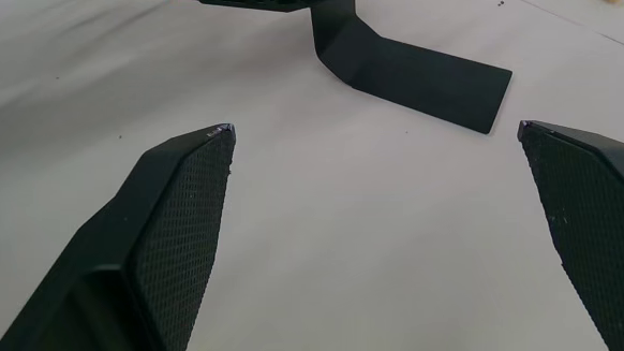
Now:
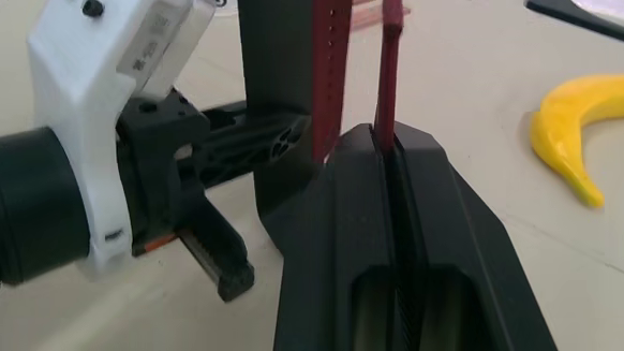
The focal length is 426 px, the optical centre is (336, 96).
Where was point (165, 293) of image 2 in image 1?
[257, 30]
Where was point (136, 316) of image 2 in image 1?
[239, 39]
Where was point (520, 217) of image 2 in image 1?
[538, 4]
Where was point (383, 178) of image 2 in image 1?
on the gripper
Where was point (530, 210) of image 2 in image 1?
[549, 1]
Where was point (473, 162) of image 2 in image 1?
out of view
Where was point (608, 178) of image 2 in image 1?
out of view
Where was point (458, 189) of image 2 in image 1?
on the gripper
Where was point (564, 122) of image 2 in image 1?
out of view
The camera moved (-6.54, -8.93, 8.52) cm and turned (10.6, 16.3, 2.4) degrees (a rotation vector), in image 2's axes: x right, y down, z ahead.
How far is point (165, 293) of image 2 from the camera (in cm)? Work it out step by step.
Same point in image 1: (257, 30)
Lens distortion: small
Corrected for the turn = (257, 30) rotated by (-10.6, -16.3, -2.4) degrees = (121, 114)
Shift in y = 114 - 293 = -179 px
Pixels from centre = 114 - 96 = 18 px
Depth = (focal length · move down - pixels from centre · move ahead) / shift = (426 · (-8.93) - 18 · 8.52) / (-179) = (-3804.18 - 153.36) / (-179) = -3957.54 / (-179) = 22.1 cm
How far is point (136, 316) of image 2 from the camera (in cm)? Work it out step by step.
Same point in image 1: (239, 39)
Lens distortion: small
Corrected for the turn = (239, 39) rotated by (-10.6, -16.3, -2.4) degrees = (99, 124)
Shift in y = 124 - 316 = -192 px
Pixels from centre = 124 - 96 = 28 px
Depth = (focal length · move down - pixels from centre · move ahead) / shift = (426 · (-8.93) - 28 · 8.52) / (-192) = (-3804.18 - 238.56) / (-192) = -4042.74 / (-192) = 21.1 cm
